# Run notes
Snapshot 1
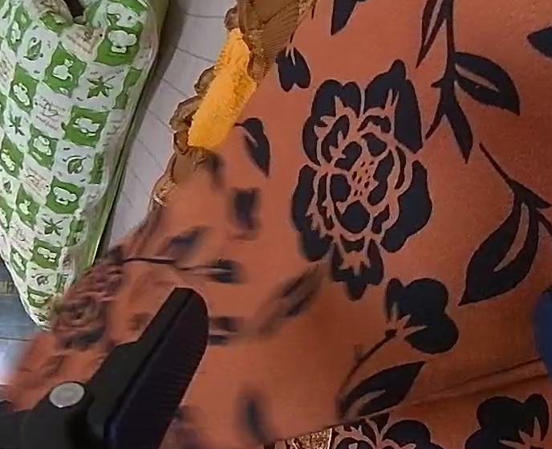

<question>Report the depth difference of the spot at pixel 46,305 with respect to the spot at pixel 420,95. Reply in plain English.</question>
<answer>Measured from the camera, the spot at pixel 46,305 sits behind the spot at pixel 420,95 by 49.0 centimeters.</answer>
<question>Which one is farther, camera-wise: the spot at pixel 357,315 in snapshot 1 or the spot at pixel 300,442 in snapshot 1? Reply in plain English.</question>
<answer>Between the spot at pixel 300,442 in snapshot 1 and the spot at pixel 357,315 in snapshot 1, the one that lies farther from the camera is the spot at pixel 300,442 in snapshot 1.</answer>
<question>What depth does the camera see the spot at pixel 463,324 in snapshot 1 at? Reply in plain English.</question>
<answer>Measured from the camera, the spot at pixel 463,324 in snapshot 1 is 11.3 centimeters away.</answer>
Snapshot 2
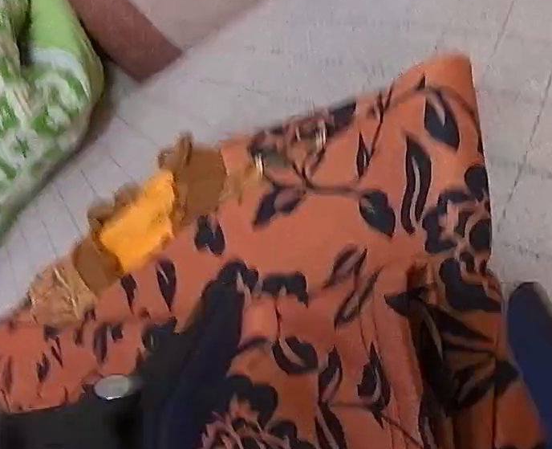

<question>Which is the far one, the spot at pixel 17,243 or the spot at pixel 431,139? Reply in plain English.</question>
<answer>Of the spot at pixel 17,243 and the spot at pixel 431,139, the one farther from the camera is the spot at pixel 17,243.</answer>
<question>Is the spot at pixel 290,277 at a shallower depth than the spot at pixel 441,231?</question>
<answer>no</answer>
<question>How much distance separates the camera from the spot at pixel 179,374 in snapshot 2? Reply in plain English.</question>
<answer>In camera coordinates, the spot at pixel 179,374 in snapshot 2 has a depth of 8.9 centimeters.</answer>
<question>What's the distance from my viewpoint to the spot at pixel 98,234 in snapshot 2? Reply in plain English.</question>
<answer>Looking through the camera, the spot at pixel 98,234 in snapshot 2 is about 32.9 centimeters away.</answer>
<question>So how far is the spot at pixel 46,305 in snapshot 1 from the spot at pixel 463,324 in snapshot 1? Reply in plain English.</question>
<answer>The distance of the spot at pixel 46,305 in snapshot 1 from the spot at pixel 463,324 in snapshot 1 is about 62.2 centimeters.</answer>
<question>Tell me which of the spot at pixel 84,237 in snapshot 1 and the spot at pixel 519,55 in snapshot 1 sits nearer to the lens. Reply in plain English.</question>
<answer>Comparing the spot at pixel 84,237 in snapshot 1 and the spot at pixel 519,55 in snapshot 1, the smaller distance from the camera belongs to the spot at pixel 519,55 in snapshot 1.</answer>
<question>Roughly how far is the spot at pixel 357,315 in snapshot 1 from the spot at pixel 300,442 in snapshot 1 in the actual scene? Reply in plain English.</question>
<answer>As the crow flies, the spot at pixel 357,315 in snapshot 1 to the spot at pixel 300,442 in snapshot 1 is 8.4 centimeters.</answer>
